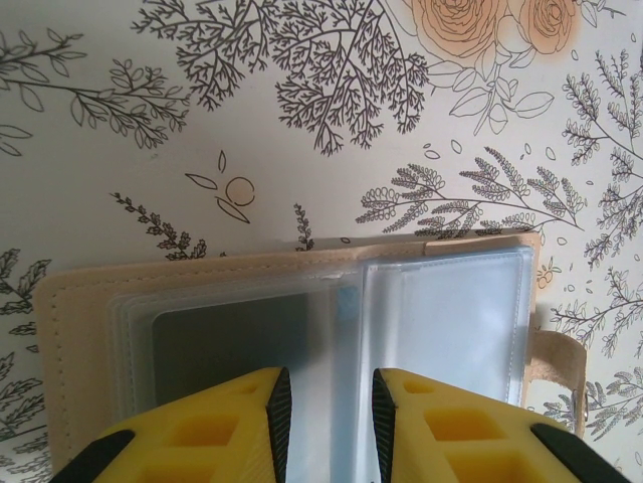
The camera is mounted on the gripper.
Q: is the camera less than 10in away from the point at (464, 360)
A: Yep
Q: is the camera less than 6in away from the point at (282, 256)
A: Yep
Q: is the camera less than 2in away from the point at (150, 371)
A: Nope
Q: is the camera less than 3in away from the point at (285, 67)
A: Nope
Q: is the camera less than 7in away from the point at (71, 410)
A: Yep
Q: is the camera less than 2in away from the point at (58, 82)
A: Nope
